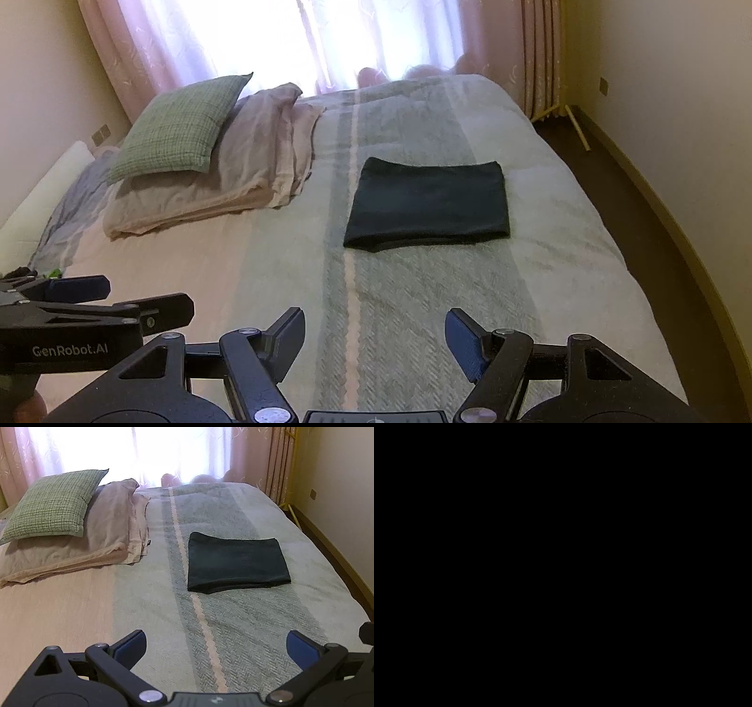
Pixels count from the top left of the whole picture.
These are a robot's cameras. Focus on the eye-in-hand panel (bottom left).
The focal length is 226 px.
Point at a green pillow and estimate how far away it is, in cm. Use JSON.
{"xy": [55, 508], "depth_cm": 64.3}
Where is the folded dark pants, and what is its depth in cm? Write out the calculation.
Pixel: (237, 562)
Endpoints: (188, 562), (286, 564)
Apparent span = sqrt((286 - 188)**2 + (564 - 562)**2) = 98 px
Physical span ~ 34.7 cm
Distance from the camera = focal length * physical span / apparent span = 226 * 34.7 / 98 = 80.0 cm
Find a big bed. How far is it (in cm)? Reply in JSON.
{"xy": [252, 628], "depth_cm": 59.2}
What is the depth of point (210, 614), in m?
0.627
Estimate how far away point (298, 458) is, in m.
1.847
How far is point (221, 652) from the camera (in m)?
0.538
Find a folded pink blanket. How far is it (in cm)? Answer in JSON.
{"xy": [103, 538], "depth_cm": 75.7}
